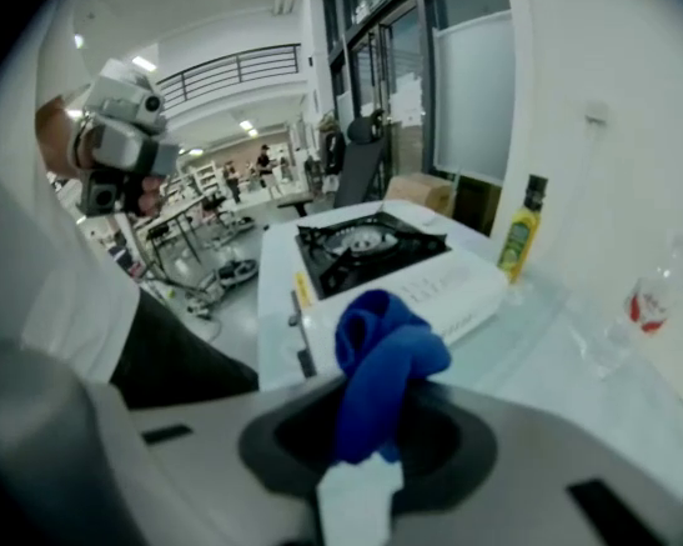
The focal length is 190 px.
The yellow bottle near 520,235 lies at roughly 24cm from the camera.
The camera is separated from the spot at pixel 388,149 by 207cm.
The camera is separated from the spot at pixel 266,188 by 488cm.
The z-distance from the camera to the spot at pixel 456,330 is 19cm.
The distance from the camera to the spot at pixel 415,119 is 147cm.
Of the spot at pixel 500,317 and the spot at pixel 261,175, nearest the camera position is the spot at pixel 500,317.
